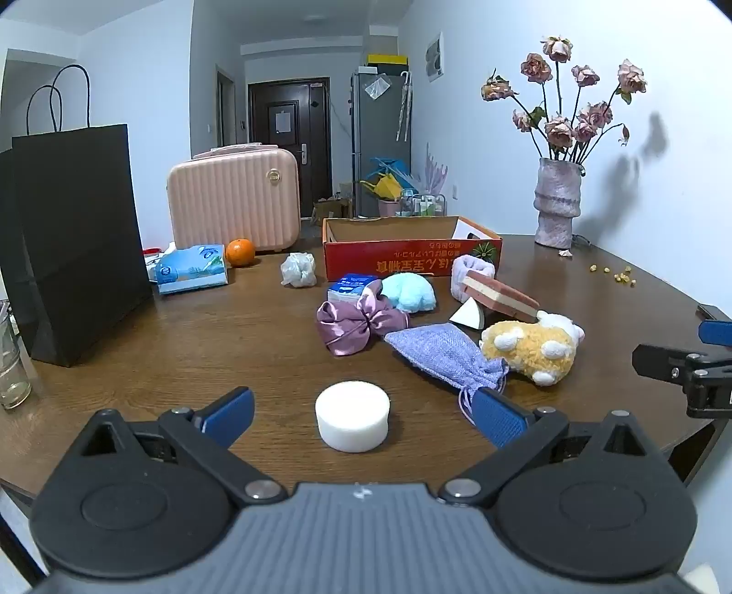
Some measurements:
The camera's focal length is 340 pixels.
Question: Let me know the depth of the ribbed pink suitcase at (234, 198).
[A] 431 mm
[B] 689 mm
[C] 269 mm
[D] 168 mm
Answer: B

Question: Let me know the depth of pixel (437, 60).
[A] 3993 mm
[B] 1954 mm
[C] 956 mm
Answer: B

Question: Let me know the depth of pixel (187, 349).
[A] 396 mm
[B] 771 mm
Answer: A

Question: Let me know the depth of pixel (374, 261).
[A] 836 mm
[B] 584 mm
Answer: B

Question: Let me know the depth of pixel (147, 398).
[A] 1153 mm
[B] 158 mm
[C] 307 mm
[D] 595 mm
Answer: C

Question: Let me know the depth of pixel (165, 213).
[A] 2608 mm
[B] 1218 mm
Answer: A

